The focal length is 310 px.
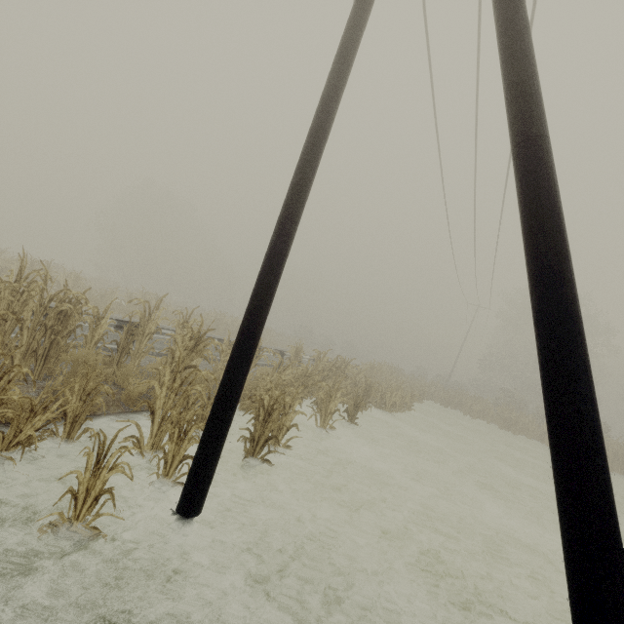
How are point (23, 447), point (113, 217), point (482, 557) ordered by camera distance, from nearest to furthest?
point (23, 447), point (482, 557), point (113, 217)

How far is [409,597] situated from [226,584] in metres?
2.43

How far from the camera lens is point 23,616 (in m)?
2.43

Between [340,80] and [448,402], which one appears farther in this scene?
[448,402]

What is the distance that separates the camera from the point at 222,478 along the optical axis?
542cm

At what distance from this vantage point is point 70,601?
8.70ft

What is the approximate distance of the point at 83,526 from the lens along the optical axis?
3.07 metres

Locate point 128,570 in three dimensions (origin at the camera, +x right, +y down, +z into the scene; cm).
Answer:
(-183, 257, 310)

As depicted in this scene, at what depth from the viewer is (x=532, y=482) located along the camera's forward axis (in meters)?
12.5

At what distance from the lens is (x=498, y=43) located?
278 cm

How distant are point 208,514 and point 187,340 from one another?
10.7 ft

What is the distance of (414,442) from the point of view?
13.0 metres

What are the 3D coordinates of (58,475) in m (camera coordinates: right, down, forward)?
(-3.33, 2.15, 4.11)

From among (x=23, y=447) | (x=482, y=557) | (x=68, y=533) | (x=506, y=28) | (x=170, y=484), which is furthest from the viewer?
(x=482, y=557)

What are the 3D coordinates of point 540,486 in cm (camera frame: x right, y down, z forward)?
(901, 685, 1229)

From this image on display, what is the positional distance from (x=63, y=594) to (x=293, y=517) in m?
3.06

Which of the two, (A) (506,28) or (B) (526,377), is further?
(B) (526,377)

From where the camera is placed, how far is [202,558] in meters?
3.56

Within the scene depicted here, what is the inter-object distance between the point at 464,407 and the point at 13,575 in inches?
1076

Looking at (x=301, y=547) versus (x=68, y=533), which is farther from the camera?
(x=301, y=547)
